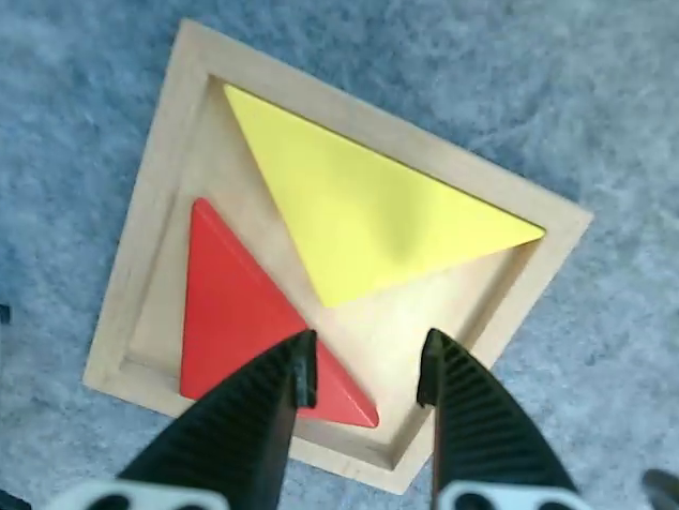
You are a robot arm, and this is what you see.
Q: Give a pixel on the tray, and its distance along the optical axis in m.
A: (x=153, y=212), 0.14 metres
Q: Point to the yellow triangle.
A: (x=362, y=212)
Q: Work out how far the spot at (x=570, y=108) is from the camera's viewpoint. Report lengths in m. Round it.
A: approx. 0.13 metres
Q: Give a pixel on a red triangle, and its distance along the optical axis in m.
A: (x=232, y=308), 0.15 metres
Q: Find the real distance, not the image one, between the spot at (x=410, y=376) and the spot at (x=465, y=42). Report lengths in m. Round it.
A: approx. 0.11 metres
